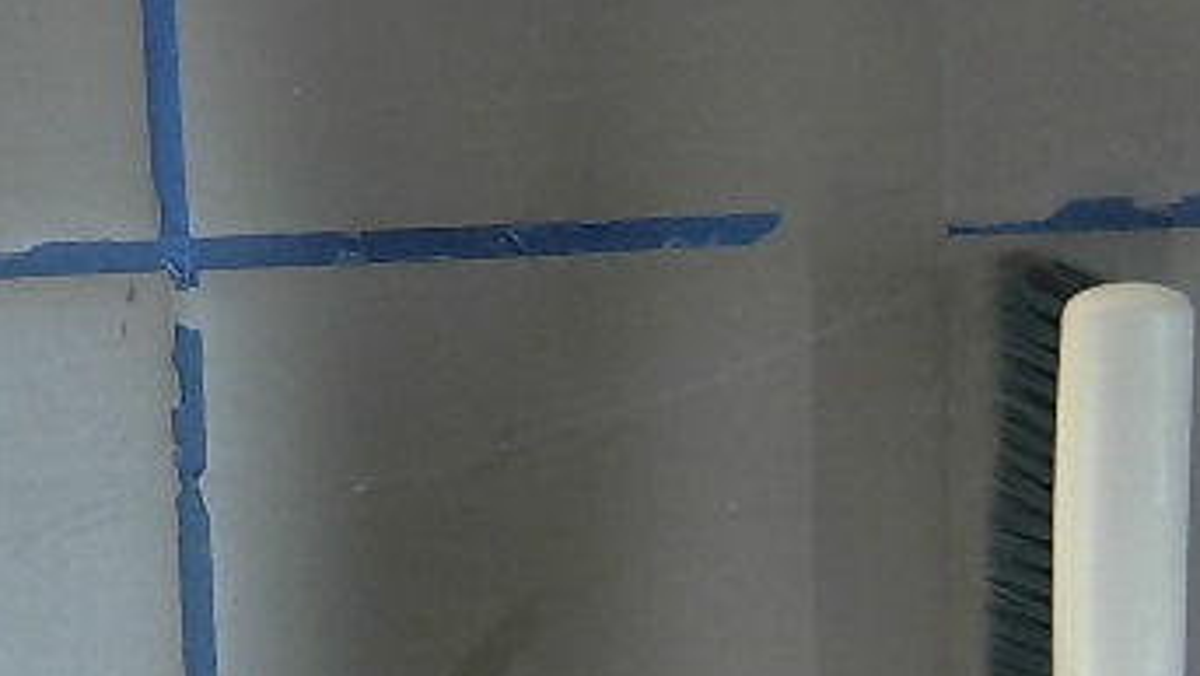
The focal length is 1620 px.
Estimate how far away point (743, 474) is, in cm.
50.7
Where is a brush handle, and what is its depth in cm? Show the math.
Pixel: (1128, 330)
Opposite edges: (1055, 608), (1185, 611)
Span in pixels = √((1185 - 1055)² + (611 - 608)²) = 130 px
True span ≈ 3.8 cm
Depth = focal length × true span / span in pixels = 1620 × 3.8 / 130 = 47.4 cm
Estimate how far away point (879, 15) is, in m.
0.49
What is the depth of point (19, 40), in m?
0.48
